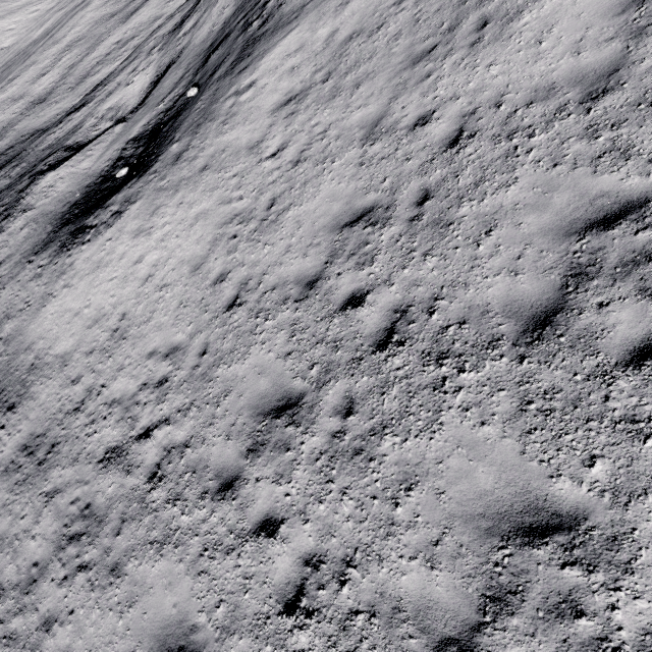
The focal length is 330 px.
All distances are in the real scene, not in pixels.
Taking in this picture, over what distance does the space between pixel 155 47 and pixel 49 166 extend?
12297mm

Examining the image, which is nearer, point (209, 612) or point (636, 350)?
point (636, 350)

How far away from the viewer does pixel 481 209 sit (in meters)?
5.48

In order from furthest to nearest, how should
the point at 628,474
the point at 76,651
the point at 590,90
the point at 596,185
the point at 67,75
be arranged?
the point at 67,75 > the point at 76,651 > the point at 590,90 > the point at 596,185 > the point at 628,474

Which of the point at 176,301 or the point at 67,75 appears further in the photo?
the point at 67,75

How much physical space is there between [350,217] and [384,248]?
48.9 inches

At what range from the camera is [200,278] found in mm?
8953

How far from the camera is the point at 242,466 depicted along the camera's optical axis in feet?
20.0

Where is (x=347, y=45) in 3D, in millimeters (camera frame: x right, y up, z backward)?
(622, 7970, -9258)

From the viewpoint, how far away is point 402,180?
258 inches

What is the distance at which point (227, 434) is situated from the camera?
652cm

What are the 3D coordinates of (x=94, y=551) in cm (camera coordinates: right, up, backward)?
(-502, -489, -706)

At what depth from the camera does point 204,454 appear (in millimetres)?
6633

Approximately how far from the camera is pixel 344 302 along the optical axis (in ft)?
20.5

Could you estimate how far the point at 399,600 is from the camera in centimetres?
416

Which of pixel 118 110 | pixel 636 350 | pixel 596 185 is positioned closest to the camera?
pixel 636 350

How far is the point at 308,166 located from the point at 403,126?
2.50m

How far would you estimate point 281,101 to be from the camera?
10.1 m

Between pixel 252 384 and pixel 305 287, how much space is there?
2.29 meters

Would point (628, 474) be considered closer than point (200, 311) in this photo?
Yes

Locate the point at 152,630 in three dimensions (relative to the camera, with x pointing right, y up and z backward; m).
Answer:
(-3.04, -5.32, -5.70)

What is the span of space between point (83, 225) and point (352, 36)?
41.9ft

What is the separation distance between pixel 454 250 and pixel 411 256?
0.75m
